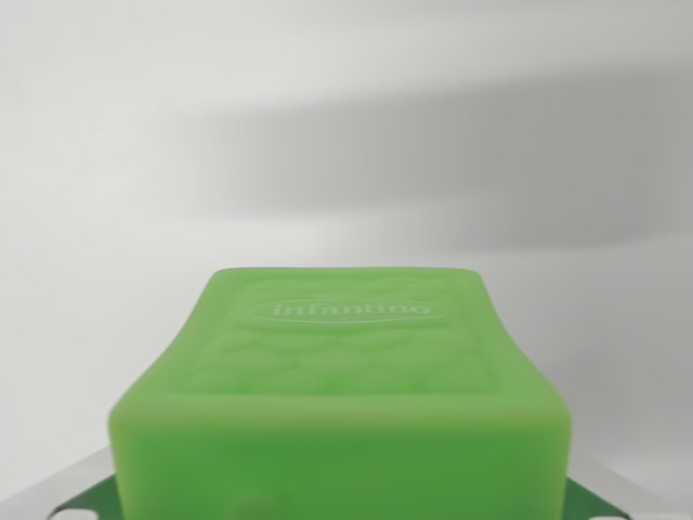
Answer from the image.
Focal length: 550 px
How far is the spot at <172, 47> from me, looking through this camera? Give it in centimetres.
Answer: Roughly 22.4 centimetres
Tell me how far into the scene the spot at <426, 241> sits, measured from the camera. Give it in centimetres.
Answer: Roughly 24.6 centimetres
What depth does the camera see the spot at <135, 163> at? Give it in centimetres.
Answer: Roughly 23.8 centimetres
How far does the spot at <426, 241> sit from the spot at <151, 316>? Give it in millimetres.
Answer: Roughly 133 millimetres
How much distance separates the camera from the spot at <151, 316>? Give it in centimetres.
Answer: Roughly 25.9 centimetres
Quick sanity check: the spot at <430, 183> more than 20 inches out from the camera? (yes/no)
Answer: No
